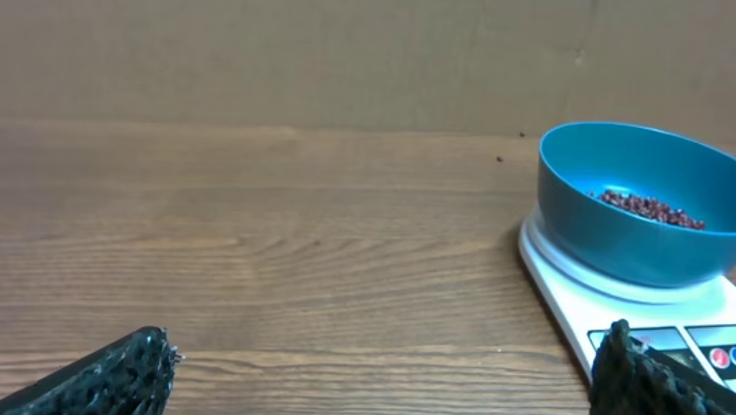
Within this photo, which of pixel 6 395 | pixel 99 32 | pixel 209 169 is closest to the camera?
pixel 6 395

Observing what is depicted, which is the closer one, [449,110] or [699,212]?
[699,212]

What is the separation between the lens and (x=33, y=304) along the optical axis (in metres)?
0.323

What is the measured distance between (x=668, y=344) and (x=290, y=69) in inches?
19.28

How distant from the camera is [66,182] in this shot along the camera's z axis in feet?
1.518

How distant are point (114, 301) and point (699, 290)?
1.374 feet

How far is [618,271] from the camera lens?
0.975 ft

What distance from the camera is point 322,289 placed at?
346 millimetres

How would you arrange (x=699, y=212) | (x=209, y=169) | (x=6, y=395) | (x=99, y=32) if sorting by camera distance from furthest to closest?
(x=99, y=32)
(x=209, y=169)
(x=699, y=212)
(x=6, y=395)

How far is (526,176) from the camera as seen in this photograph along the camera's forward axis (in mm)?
517

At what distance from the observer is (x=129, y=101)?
1.921ft

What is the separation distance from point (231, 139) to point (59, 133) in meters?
0.204

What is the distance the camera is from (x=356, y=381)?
279 millimetres

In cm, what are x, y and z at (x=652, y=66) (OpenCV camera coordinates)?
(38.7, -19.1, 57.8)

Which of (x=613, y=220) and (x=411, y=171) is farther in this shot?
(x=411, y=171)

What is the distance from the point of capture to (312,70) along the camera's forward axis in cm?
57.1

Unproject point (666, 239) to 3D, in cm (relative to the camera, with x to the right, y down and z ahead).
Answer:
(18.2, 2.0, 26.2)

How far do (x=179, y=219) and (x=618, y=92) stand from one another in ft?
1.894

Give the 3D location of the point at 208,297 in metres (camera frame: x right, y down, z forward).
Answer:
(-0.117, 0.066, 0.335)

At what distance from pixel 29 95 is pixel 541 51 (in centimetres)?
65.7

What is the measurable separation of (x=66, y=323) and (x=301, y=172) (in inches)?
10.20

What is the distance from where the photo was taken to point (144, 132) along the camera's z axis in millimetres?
570

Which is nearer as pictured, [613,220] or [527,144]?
[613,220]
